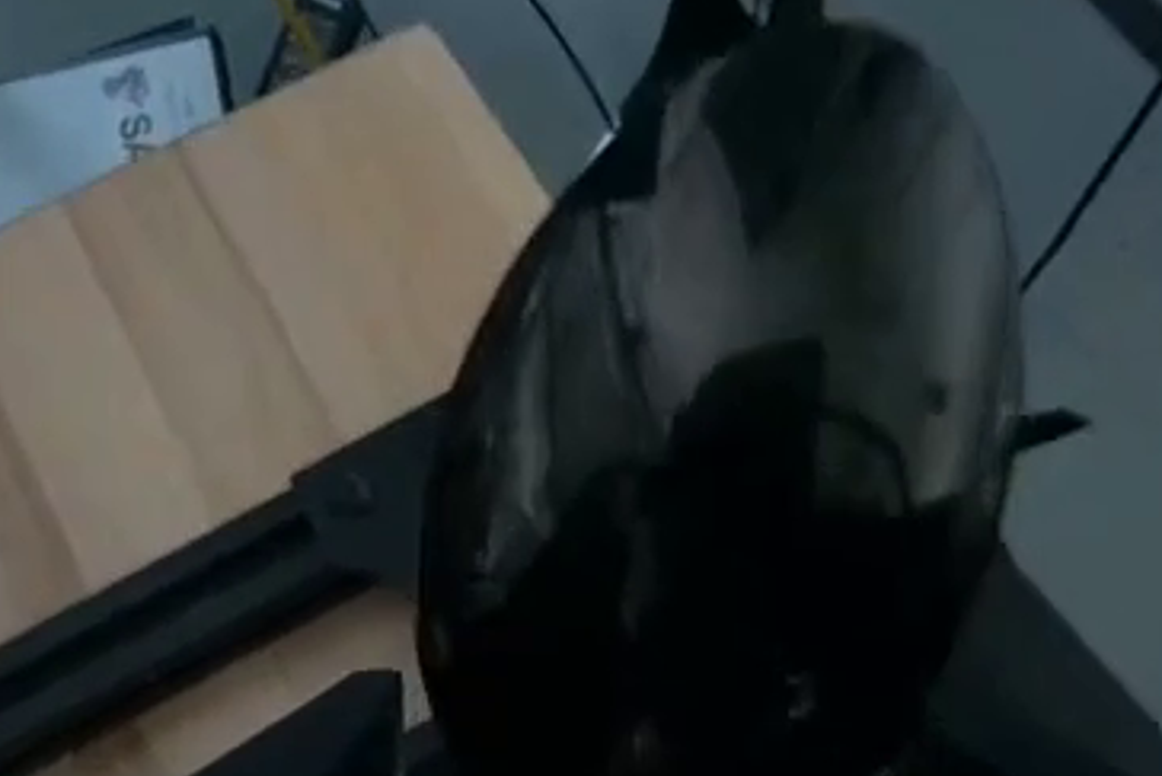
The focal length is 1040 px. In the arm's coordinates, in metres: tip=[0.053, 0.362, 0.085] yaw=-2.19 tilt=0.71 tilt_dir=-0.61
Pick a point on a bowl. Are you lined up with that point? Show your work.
Bowl: pixel (739, 372)
Spot straight below the gripper: (648, 719)
Gap right in the picture ≈ 0.005 m
Gap up in the picture ≈ 0.017 m
Picture right, in the arm's axes = (cos(yaw), sin(yaw)) = (cos(-2.19), sin(-2.19)) = (-0.580, -0.814)
Picture up, in the arm's axes = (-sin(yaw), cos(yaw)) = (0.814, -0.580)
Move = gap right × picture right + gap up × picture up = 0.005 × (-0.580, -0.814) + 0.017 × (0.814, -0.580) = (0.011, -0.014) m
New position = tip + move = (0.053, 0.362) + (0.011, -0.014) = (0.064, 0.348) m
Distance to move = √(0.011² + (-0.014)²) = 0.018 m
Lined up (within 0.02 m)? 0.018 < 0.02, so yes
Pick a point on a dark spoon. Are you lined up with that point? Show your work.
Dark spoon: pixel (723, 435)
Spot straight below the gripper: (648, 719)
Gap right in the picture ≈ 0.004 m
Gap up in the picture ≈ 0.013 m
Picture right, in the arm's axes = (cos(yaw), sin(yaw)) = (cos(-2.19), sin(-2.19)) = (-0.580, -0.814)
Picture up, in the arm's axes = (-sin(yaw), cos(yaw)) = (0.814, -0.580)
Move = gap right × picture right + gap up × picture up = 0.004 × (-0.580, -0.814) + 0.013 × (0.814, -0.580) = (0.008, -0.011) m
New position = tip + move = (0.053, 0.362) + (0.008, -0.011) = (0.061, 0.351) m
Distance to move = √(0.008² + (-0.011)²) = 0.014 m
Lined up (within 0.02 m)? 0.014 < 0.02, so yes
